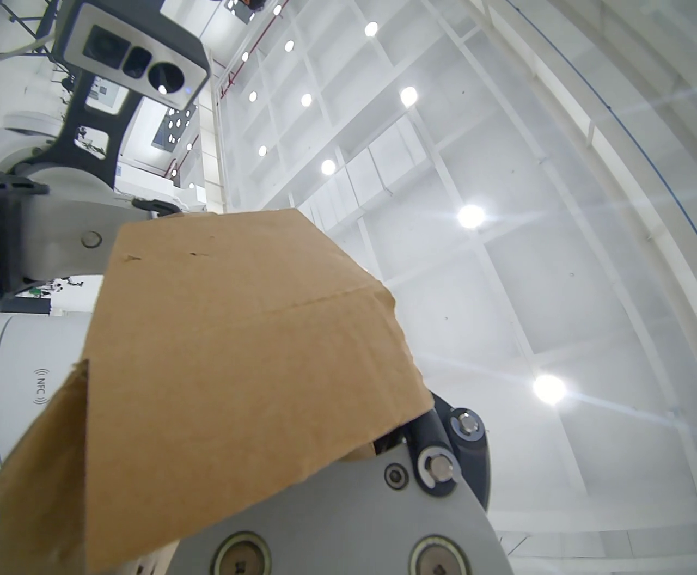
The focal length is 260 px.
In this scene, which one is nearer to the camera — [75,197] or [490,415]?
[75,197]

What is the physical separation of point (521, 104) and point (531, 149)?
0.724 meters

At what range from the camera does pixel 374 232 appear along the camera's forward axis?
490.2 cm

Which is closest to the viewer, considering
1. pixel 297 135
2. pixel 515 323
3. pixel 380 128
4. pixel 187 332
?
pixel 187 332

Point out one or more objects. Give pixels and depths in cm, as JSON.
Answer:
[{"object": "carton", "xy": [228, 338], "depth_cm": 6.1}]

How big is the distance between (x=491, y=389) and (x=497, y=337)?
2.426 feet

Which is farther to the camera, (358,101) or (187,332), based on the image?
(358,101)

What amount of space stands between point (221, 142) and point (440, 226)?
674.8 centimetres

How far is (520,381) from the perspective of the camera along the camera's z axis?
3429 millimetres

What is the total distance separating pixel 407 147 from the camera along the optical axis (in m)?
4.544

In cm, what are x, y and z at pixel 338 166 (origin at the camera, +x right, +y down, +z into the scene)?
(0.6, -271.0, 552.3)

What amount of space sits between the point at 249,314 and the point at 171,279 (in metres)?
0.028

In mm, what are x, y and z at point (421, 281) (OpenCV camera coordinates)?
(1342, -205, 4242)

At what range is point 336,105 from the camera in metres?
5.441

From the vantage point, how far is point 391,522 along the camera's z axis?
0.053 metres

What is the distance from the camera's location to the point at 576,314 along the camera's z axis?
3141mm

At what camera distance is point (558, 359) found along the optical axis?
318.9 centimetres

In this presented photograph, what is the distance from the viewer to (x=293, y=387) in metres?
0.060
